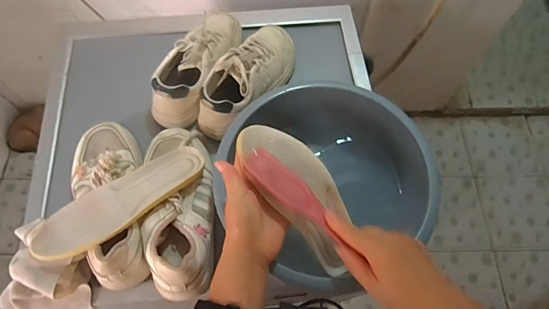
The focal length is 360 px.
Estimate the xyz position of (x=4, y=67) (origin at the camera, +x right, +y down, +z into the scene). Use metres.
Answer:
(-1.002, -0.324, 1.351)

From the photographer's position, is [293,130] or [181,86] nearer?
[181,86]

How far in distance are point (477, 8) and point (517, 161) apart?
2.463ft

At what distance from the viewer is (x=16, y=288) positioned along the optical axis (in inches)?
19.62

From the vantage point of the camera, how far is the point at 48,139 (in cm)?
62.6

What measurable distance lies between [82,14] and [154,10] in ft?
0.767

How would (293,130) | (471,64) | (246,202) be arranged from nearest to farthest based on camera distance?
1. (246,202)
2. (293,130)
3. (471,64)

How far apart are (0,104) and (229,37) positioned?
4.221ft

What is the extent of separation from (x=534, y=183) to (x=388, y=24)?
0.976m

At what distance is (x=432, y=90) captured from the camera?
144.7 centimetres

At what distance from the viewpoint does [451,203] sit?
1.466m

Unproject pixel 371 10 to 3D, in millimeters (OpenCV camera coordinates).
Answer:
(294, -437, 1105)

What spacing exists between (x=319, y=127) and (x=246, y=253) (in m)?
0.296

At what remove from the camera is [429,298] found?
1.173ft

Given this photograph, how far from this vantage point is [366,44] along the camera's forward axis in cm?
117.9

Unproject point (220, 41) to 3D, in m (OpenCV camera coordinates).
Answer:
(-0.095, -0.200, 0.641)

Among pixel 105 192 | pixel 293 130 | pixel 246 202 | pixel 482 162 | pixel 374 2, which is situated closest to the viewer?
pixel 246 202

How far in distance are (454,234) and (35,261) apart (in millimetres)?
1421

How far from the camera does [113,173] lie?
52.6cm

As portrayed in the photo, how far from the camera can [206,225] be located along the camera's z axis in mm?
505

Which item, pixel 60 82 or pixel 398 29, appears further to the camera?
pixel 398 29

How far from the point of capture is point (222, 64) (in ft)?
1.944

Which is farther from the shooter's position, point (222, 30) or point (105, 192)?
point (222, 30)
